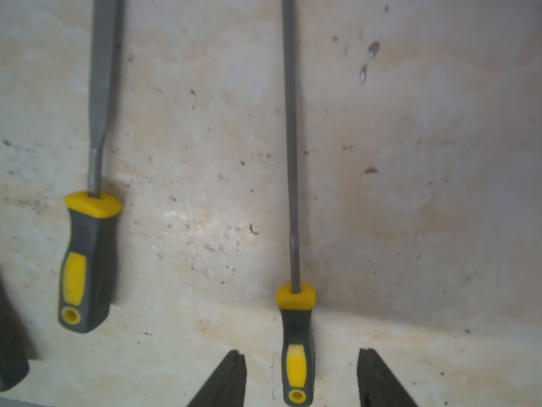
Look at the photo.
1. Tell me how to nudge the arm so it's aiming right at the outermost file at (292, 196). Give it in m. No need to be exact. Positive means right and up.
0.00, 0.05
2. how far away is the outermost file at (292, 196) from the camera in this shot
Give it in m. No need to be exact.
0.09
